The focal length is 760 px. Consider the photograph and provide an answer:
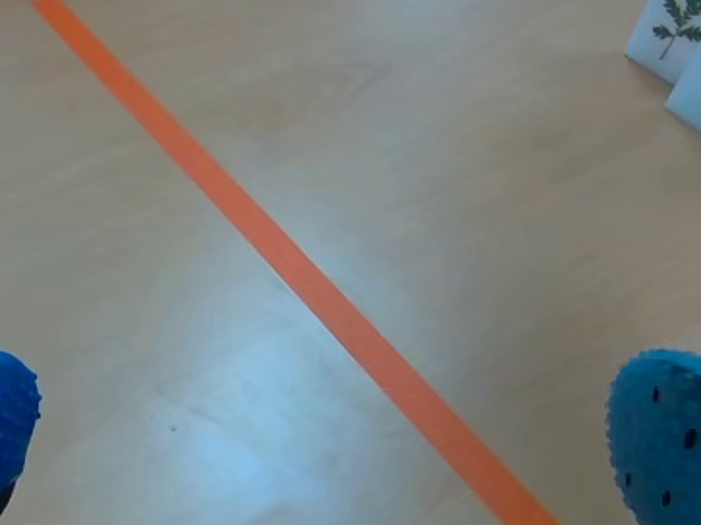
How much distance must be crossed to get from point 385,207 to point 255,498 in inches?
7.34

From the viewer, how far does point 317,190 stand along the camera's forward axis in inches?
17.04

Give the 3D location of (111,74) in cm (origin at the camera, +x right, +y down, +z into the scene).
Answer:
(-15.2, -11.9, 48.2)

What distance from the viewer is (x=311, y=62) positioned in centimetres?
51.1

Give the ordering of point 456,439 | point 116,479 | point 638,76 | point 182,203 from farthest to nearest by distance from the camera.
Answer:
1. point 638,76
2. point 182,203
3. point 456,439
4. point 116,479

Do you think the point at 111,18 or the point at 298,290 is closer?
the point at 298,290

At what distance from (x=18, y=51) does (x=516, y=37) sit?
335 millimetres

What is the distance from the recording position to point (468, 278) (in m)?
0.402

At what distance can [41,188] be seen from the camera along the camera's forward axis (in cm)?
41.0

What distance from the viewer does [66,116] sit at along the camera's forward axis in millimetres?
452

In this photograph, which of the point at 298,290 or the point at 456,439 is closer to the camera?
the point at 456,439

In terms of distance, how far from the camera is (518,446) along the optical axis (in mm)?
339

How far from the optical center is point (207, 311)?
368mm

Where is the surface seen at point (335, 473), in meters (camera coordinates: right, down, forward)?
(-0.007, 0.090, 0.318)

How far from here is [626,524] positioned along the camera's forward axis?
32.0cm

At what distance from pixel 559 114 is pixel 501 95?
38 millimetres

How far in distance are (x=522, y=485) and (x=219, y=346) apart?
150 mm

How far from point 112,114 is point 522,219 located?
0.247 meters

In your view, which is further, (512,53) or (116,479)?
(512,53)

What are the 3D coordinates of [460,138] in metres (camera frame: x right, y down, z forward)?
(0.065, -0.074, 0.478)

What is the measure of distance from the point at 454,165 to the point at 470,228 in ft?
0.166

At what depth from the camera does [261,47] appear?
1.696 ft

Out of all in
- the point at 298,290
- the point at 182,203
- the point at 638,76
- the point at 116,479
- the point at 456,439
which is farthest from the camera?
the point at 638,76
